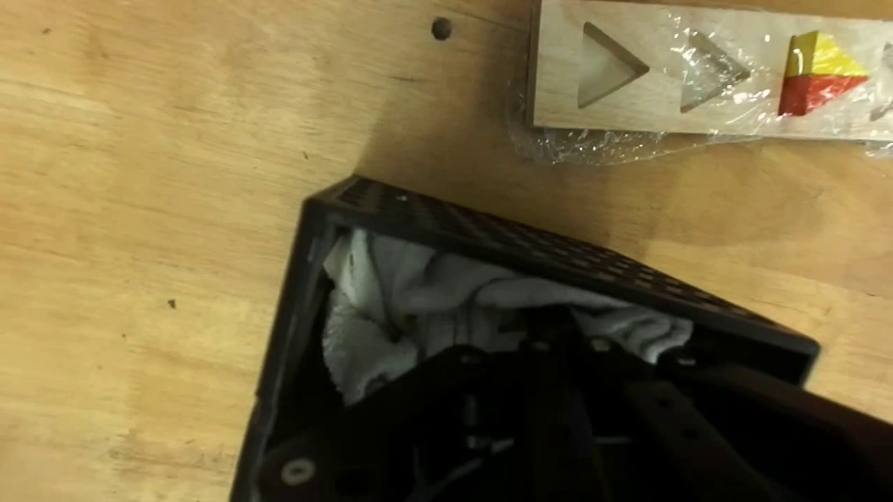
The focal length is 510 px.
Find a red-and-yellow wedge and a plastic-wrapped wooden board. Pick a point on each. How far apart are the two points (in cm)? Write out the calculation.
Red-and-yellow wedge: at (820, 76), depth ≈ 22.2 cm
Plastic-wrapped wooden board: at (667, 108), depth ≈ 23.0 cm
Difference in the image plane ≈ 6.4 cm
Depth difference = 23.0 − 22.2 = 0.8 cm
Straight-line distance = √(difference in the image plane² + depth difference²) = √(6.4² + 0.8²) = 6.4 cm
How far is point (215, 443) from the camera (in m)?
0.260
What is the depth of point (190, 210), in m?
0.235
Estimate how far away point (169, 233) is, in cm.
23.6
